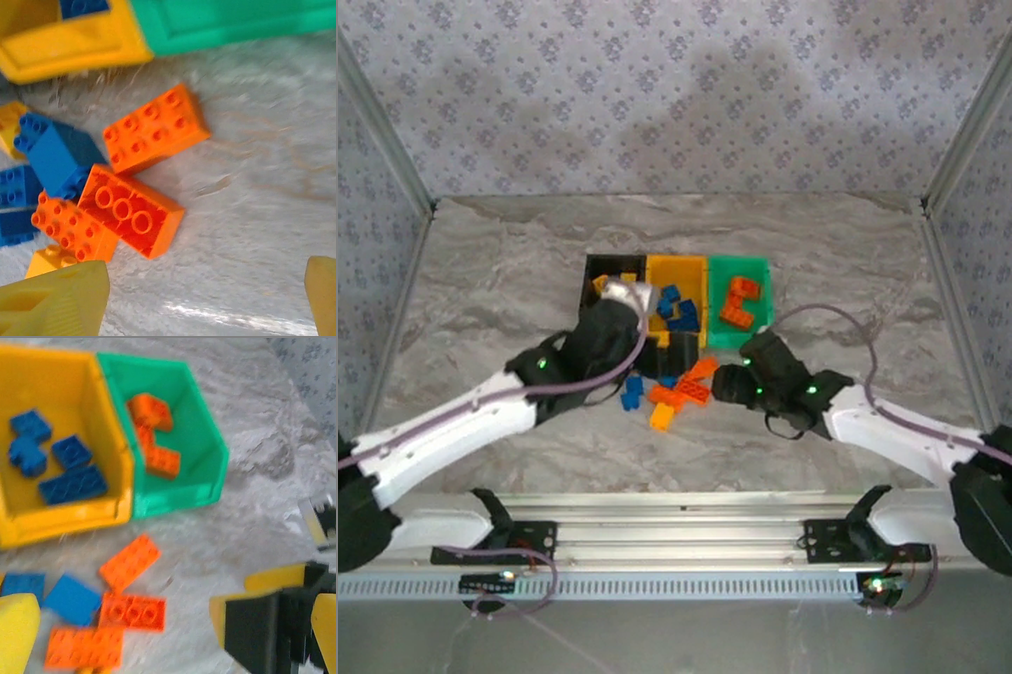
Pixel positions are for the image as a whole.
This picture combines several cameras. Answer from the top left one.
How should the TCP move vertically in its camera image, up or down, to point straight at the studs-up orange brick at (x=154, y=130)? up
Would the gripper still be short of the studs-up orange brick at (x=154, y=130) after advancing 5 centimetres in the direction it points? yes
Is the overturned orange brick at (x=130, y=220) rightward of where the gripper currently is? no
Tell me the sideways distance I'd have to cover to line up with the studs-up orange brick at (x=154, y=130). 3.0 centimetres to the left
